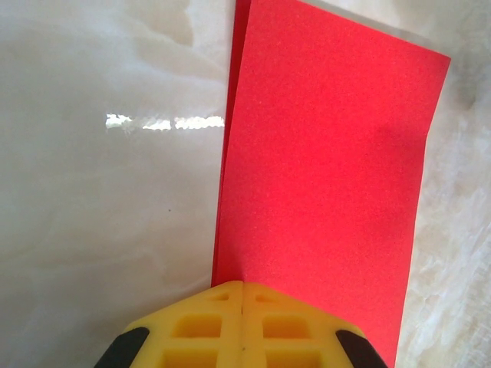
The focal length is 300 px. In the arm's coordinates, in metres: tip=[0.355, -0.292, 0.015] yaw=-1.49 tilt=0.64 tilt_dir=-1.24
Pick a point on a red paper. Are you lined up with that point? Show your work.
Red paper: pixel (336, 97)
Spot straight below the gripper: (241, 295)
Offset right in the image ≈ 0.034 m
Offset up in the image ≈ 0.059 m
Image right, in the arm's axes = (cos(yaw), sin(yaw)) = (cos(-1.49), sin(-1.49)) = (0.081, -0.997)
Image up, in the arm's axes = (-sin(yaw), cos(yaw)) = (0.997, 0.081)
Move = offset right × image right + offset up × image up = 0.034 × (0.081, -0.997) + 0.059 × (0.997, 0.081) = (0.062, -0.029) m
Goal = tip + move = (0.355, -0.292) + (0.062, -0.029) = (0.417, -0.321) m
Length of the move = √(0.062² + (-0.029)²) = 0.068 m
Lined up (within 0.02 m)? 0.068 ≥ 0.02, so no
